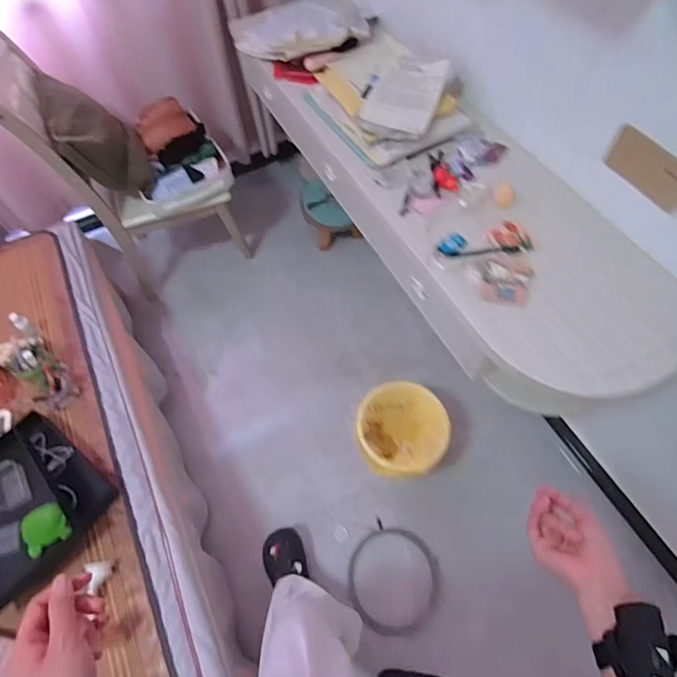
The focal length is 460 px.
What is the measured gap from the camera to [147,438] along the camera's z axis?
118.6 cm

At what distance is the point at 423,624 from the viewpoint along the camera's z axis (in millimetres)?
1336

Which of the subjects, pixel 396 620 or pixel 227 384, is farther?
pixel 227 384

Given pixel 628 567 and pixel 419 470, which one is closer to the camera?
pixel 419 470

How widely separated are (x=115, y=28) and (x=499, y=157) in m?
1.333

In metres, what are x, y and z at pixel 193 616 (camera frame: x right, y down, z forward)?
(-0.296, 0.563, 0.970)

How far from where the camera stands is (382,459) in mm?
1273

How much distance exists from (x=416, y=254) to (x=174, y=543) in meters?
0.824

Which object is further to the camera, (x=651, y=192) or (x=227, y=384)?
(x=227, y=384)

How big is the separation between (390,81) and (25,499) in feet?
4.221

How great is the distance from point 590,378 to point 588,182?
0.460m

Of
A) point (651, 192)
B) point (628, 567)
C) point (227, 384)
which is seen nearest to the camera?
point (651, 192)

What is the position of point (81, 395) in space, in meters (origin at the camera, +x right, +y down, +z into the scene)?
(-0.654, 0.142, 1.169)

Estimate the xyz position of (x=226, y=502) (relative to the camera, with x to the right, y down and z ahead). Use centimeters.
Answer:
(-38.3, 55.4, 159.8)

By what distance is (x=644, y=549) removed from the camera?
135.7 cm

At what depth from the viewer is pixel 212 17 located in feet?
4.904

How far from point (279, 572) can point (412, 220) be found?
0.978 metres

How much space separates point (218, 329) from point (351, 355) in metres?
0.518

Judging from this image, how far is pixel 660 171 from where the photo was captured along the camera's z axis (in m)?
0.846

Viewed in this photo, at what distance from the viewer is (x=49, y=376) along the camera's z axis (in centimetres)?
112.0

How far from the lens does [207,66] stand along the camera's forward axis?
5.305ft

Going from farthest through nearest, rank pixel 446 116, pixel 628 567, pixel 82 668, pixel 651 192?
pixel 628 567, pixel 446 116, pixel 651 192, pixel 82 668

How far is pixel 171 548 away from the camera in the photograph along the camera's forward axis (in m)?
1.026
